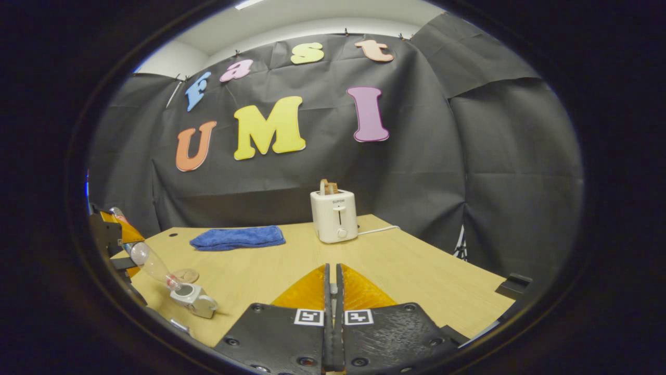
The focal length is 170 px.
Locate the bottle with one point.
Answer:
(151, 263)

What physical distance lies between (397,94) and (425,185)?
1.666ft

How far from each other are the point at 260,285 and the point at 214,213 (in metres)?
0.660

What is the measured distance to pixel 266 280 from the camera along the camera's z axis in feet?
1.084

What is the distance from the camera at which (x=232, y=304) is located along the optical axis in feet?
0.755

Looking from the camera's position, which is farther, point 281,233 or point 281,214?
point 281,214

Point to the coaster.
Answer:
(186, 274)

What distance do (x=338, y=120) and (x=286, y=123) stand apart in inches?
9.31

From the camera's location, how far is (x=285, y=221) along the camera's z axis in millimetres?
798

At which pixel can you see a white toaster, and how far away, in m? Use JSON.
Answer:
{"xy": [334, 216], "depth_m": 0.510}

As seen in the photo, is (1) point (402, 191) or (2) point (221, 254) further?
(1) point (402, 191)

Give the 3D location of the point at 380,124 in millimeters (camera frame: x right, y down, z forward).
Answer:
(218, -390, 655)

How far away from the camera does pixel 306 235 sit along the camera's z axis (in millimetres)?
638

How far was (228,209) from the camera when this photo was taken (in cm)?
76.2

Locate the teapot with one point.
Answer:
(192, 301)

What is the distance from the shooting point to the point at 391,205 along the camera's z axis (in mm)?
743

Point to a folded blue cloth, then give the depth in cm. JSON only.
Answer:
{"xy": [238, 237], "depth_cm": 55.6}

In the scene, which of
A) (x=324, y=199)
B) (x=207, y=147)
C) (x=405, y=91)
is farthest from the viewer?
(x=207, y=147)

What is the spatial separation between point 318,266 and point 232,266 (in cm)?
24.1

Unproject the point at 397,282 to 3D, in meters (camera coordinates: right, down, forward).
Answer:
(0.133, 0.175, 0.284)

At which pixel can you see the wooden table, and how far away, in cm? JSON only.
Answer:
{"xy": [416, 271], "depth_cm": 31.2}

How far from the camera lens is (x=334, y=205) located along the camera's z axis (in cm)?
50.3

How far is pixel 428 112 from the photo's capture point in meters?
0.590
